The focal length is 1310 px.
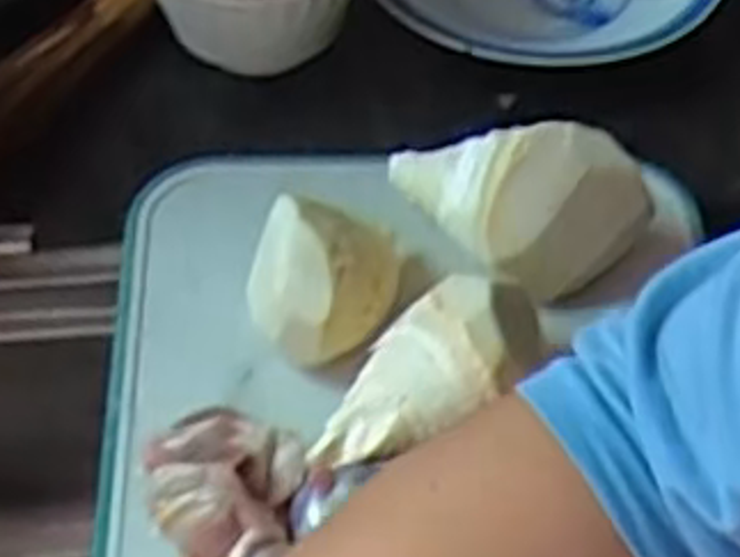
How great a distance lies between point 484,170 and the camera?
1.919 feet

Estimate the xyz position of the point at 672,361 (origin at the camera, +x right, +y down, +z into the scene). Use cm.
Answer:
(7.1, 1.9, 30.4)

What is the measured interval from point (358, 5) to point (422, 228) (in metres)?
0.117

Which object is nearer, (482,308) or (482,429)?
(482,429)

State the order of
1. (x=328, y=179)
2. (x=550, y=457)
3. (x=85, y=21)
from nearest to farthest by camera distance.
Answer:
(x=550, y=457)
(x=328, y=179)
(x=85, y=21)

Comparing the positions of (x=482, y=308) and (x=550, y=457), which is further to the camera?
(x=482, y=308)

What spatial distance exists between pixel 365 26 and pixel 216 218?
134 millimetres

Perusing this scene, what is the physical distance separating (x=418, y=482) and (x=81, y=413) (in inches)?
16.70

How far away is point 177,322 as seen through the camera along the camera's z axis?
59.6cm

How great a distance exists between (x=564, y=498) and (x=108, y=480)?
29.7 centimetres

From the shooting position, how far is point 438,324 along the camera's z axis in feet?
1.666

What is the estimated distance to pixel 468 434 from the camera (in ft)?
1.034

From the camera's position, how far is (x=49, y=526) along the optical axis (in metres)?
0.713

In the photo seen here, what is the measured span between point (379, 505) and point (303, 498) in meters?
0.203

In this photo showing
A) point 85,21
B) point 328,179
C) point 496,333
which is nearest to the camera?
point 496,333

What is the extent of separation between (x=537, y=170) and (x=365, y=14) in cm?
15.2

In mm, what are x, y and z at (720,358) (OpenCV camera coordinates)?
(79, 18, 294)

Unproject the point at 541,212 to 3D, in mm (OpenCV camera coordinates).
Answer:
(75, -29, 577)

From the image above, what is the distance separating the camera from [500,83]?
2.278 ft

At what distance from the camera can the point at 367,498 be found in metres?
0.311

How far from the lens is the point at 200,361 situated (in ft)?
1.944

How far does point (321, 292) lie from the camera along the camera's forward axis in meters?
0.533

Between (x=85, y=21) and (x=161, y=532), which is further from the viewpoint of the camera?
(x=85, y=21)
